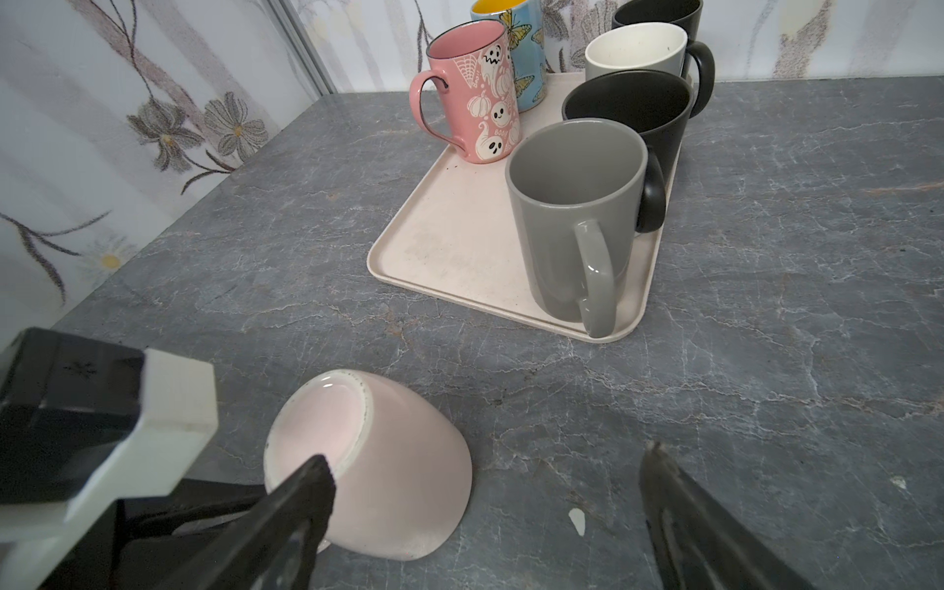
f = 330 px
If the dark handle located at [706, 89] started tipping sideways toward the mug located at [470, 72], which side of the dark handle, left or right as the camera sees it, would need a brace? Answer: left
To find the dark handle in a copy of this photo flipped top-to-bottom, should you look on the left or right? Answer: right
